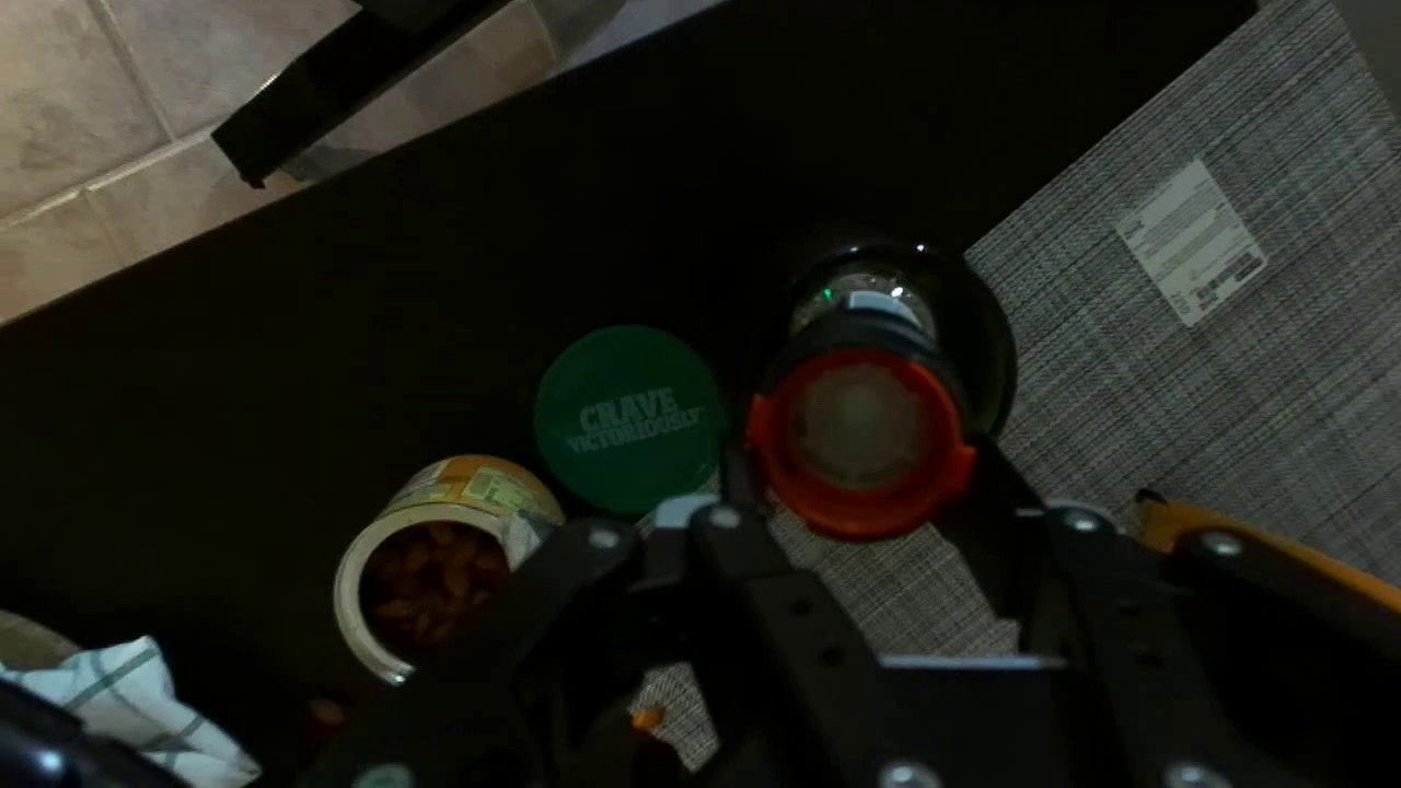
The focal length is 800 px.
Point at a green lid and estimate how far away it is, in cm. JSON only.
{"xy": [629, 420], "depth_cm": 37.5}
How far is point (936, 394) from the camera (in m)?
0.154
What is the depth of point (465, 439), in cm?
37.7
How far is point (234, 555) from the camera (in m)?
0.386
